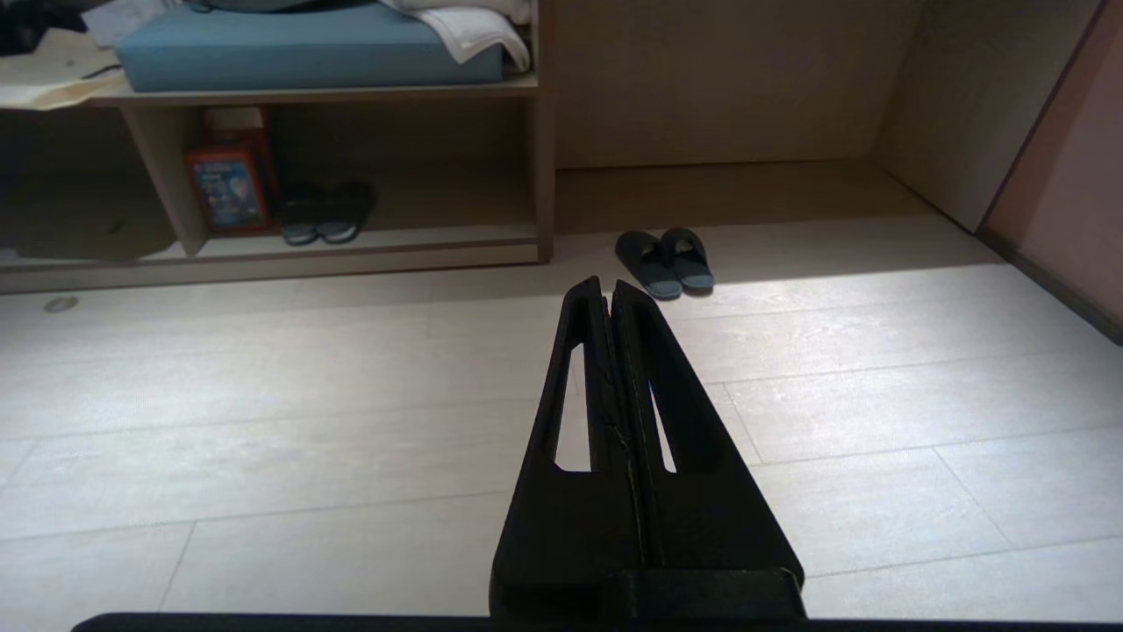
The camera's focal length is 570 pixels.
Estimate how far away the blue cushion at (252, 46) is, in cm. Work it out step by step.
Physical size ≈ 58.6 cm
Edge pixels: (117, 49), (442, 43)
Apparent size = √((442 - 117)² + (49 - 43)²) = 325 px
Distance from the camera = focal length · physical size / apparent size = 570 · 58.6 / 325 = 102.8 cm
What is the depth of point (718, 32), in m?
1.61
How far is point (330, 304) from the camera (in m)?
1.25
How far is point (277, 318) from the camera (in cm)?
121.3
